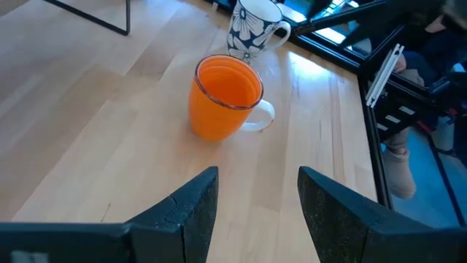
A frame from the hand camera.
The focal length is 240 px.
With a reach of 60cm from the fingertips, would the gripper be unable to touch the patterned mug seen at x=257, y=15 without moving the arm? Reply YES or NO.
NO
Is the orange mug further than 5cm from the axis the gripper points along? Reply YES or NO.
NO
Would the fingertips move past the orange mug seen at x=226, y=94 with the gripper advancing 50cm? Reply YES or NO.
YES
